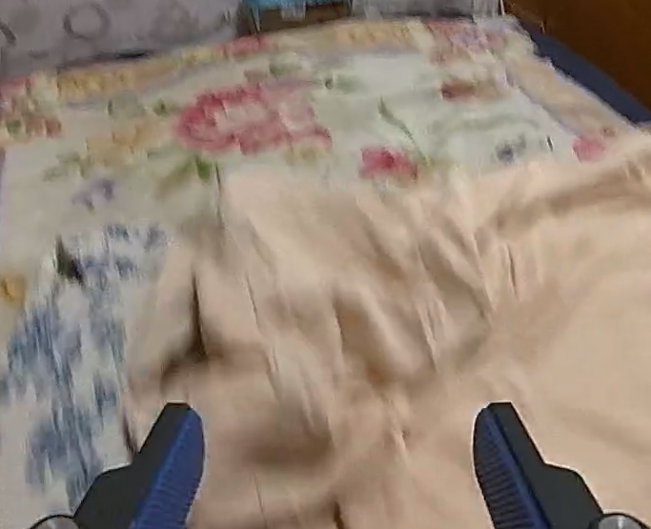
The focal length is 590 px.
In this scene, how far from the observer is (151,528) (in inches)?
3.34

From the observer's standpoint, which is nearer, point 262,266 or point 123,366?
point 262,266

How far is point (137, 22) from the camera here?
1787mm

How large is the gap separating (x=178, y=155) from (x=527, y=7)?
1716 mm

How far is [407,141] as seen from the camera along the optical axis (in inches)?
37.66

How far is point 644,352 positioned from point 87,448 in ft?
0.874

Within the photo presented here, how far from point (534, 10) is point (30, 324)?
7.265 ft

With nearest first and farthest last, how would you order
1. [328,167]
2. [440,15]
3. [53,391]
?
[53,391] → [328,167] → [440,15]

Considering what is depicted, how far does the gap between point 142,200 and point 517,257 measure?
2.157 feet

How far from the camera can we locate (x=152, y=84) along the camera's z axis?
3.793ft

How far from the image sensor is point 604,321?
0.275m

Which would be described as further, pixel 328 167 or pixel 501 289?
pixel 328 167

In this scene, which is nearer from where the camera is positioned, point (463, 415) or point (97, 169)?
point (463, 415)

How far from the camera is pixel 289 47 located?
50.42 inches

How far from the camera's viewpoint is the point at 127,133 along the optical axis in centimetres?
101.1

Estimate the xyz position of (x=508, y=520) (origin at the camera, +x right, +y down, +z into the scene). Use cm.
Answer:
(3.2, 4.5, 9.1)

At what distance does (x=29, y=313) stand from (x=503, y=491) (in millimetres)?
274

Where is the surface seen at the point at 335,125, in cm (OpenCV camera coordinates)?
(1.8, -24.3, 100.5)

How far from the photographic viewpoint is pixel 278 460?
0.648 feet

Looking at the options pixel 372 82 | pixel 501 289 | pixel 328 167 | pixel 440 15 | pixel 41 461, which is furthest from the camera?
pixel 440 15

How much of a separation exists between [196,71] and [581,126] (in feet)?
2.618

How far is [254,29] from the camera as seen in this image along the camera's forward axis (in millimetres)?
1767

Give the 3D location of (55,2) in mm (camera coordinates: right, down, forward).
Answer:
(-889, -855, 1636)
